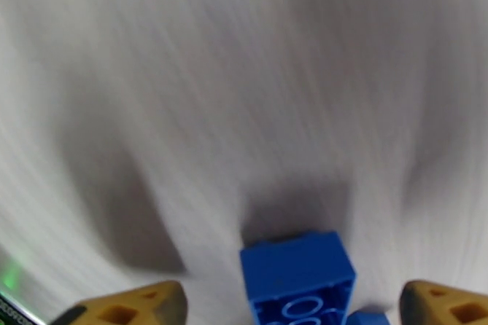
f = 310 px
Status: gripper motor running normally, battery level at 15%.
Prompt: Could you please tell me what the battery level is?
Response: The battery level is 15%.

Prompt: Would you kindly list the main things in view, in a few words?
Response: Blue toy bricks, gripper fingers, grey surface

Prompt: What's the left-right and up-down distance between where the gripper is pointing and the blue brick at <298, 283> in mm? No need to be exact. Spell it out.
Response: One millimetre right, seventeen millimetres up

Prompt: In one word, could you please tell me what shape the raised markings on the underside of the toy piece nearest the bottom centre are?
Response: Circles

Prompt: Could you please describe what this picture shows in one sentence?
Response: A wrist camera looks down at a blue toy brick on a blurry grey surface, with part of another blue object beside it and yellowish gripper fingers at the bottom edge.

Prompt: Report the depth value at the blue brick at <298, 283>. [mm] No need to be exact. Spell it out.
Response: Seventy-eight millimetres

